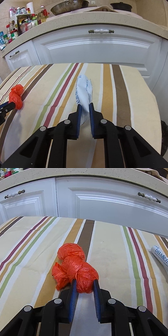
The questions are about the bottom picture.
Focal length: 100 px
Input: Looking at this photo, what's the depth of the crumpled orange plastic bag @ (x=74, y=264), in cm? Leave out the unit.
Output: 12
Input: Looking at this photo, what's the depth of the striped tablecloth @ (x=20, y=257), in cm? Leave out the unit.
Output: 19
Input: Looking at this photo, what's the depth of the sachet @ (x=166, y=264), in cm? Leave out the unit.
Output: 16
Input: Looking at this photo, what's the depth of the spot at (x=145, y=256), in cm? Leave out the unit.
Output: 21
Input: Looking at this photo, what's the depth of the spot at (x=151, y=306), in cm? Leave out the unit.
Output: 12
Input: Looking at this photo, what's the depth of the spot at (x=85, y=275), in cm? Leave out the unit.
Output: 11
